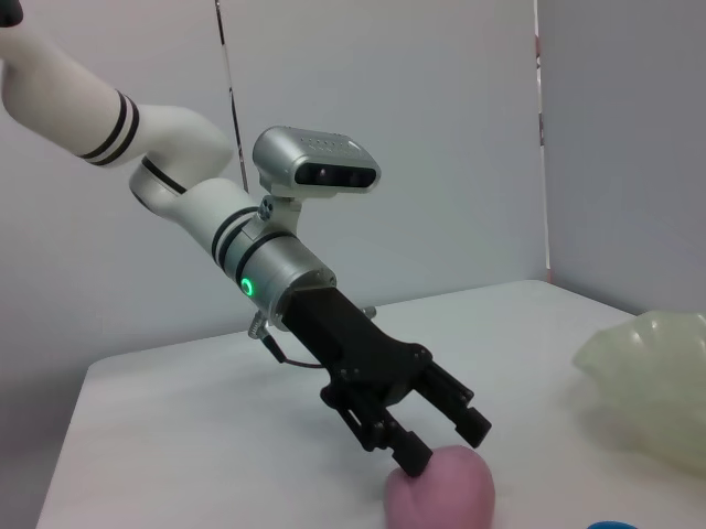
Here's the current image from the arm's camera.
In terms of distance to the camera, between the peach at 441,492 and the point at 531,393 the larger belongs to the point at 531,393.
